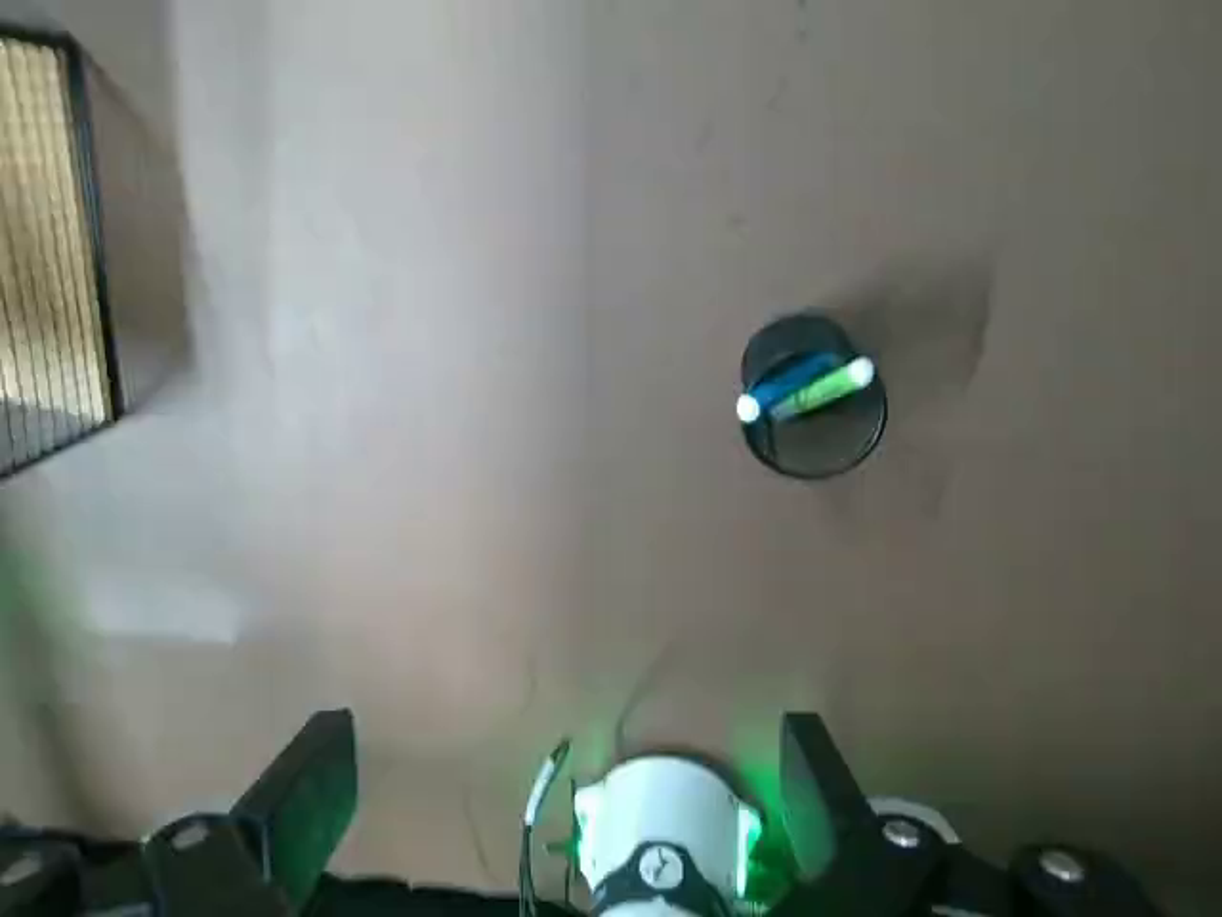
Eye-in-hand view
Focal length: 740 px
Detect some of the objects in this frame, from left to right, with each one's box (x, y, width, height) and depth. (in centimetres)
- blue marker: [737, 353, 105, 71], 47.7 cm
- green marker: [769, 357, 105, 65], 43.4 cm

